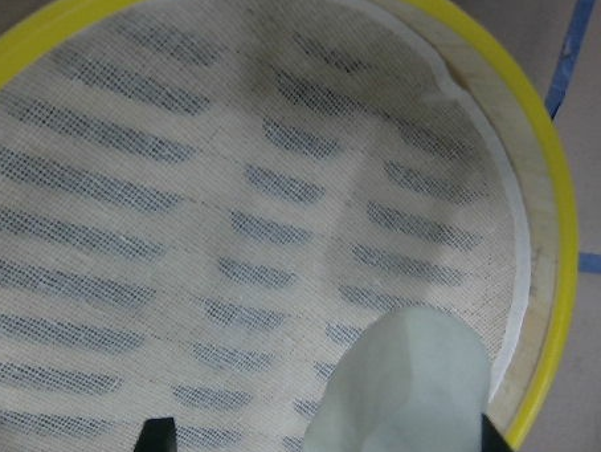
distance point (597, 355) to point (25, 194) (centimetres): 30.0
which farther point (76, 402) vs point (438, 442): point (76, 402)
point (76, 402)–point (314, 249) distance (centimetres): 9.8
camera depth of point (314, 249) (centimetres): 22.7
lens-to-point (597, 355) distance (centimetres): 33.8
